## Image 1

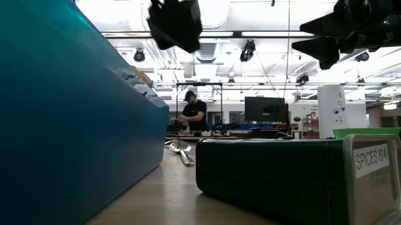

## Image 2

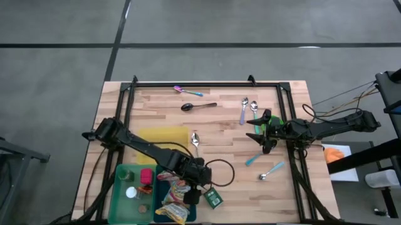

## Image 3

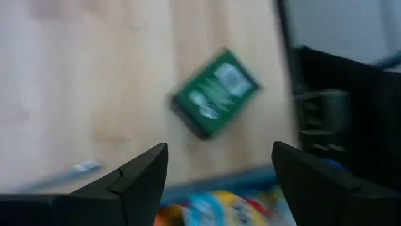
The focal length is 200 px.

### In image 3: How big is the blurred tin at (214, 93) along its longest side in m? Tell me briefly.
0.084 meters end to end.

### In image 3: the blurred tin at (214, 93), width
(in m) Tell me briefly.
About 0.056 meters, judging by the image.

